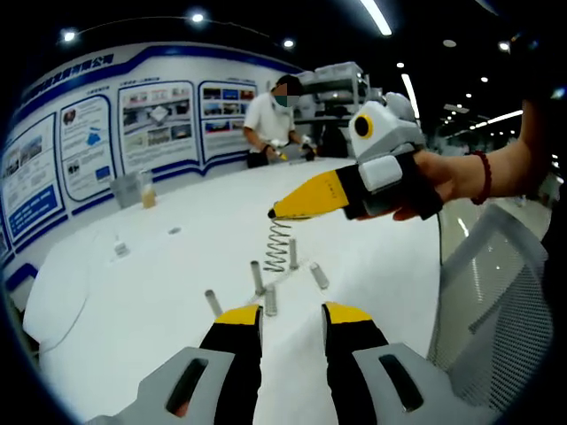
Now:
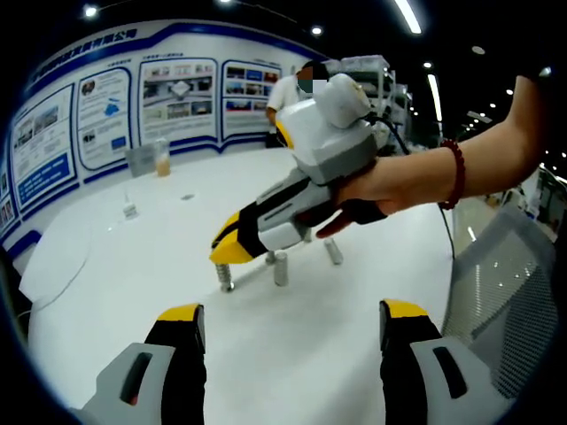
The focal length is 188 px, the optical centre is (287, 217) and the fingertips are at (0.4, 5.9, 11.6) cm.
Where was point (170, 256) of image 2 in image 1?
[167, 294]
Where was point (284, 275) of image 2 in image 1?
[274, 305]
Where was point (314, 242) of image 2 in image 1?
[299, 268]
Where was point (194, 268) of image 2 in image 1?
[192, 305]
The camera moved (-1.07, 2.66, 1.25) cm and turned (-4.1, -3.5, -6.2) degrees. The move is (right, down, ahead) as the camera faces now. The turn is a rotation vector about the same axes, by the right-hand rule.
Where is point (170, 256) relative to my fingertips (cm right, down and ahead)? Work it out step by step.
Same point in image 1: (167, 294)
Lens distortion: too large to triangulate
Depth by eye ≈ 25.7 cm
Right of the camera ≈ -19.0 cm
Down from the camera ≈ 6.4 cm
From the fingertips = (right, down, depth) − fingertips = (-19.0, 6.4, 25.7) − (0.4, 5.9, 11.6) = (-19.4, 0.5, 14.1) cm
Would the fingertips close on that exact spot? no
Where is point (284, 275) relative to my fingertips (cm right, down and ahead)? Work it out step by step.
Same point in image 1: (274, 305)
Lens distortion: too large to triangulate
Depth by eye ≈ 23.3 cm
Right of the camera ≈ -0.4 cm
Down from the camera ≈ 7.5 cm
From the fingertips = (right, down, depth) − fingertips = (-0.4, 7.5, 23.3) − (0.4, 5.9, 11.6) = (-0.8, 1.6, 11.7) cm
Would the fingertips close on that exact spot? no
